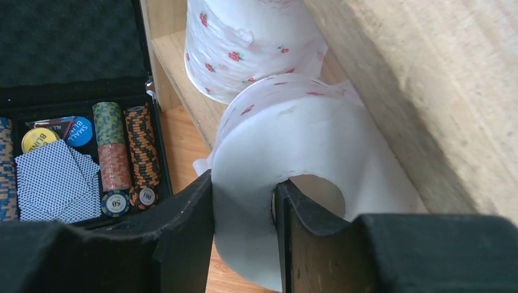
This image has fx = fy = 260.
If the camera swivels sideways, in which direction, left or right, does the black case at column 74, row 54 get centred before it is lost?
left
If you swept your gaze across the photo from one side edge to the other, which edge, right or left, should you start from to reach the black case at column 74, row 54 as late as possible?
right
